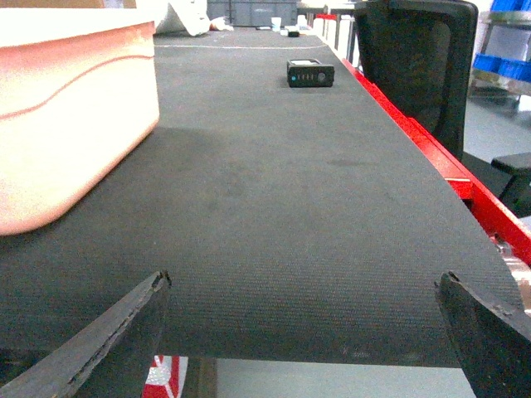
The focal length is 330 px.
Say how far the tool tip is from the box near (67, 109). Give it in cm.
The gap is 24.8 cm.
